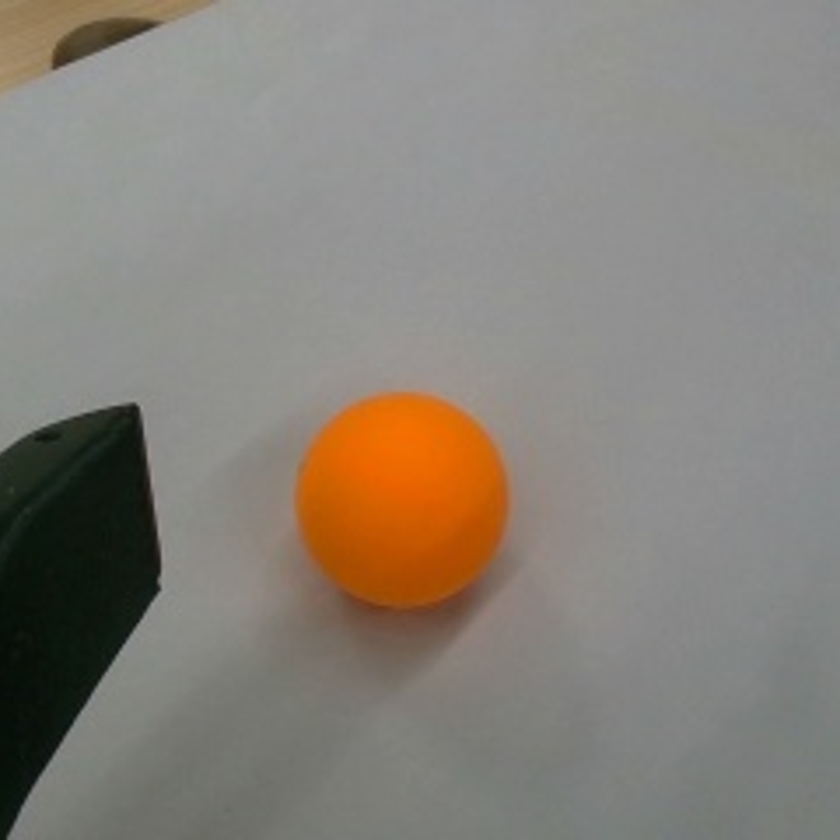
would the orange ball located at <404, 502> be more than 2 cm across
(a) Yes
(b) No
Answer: (a)
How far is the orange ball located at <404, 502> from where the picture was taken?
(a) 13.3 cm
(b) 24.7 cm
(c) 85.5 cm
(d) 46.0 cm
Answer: (a)
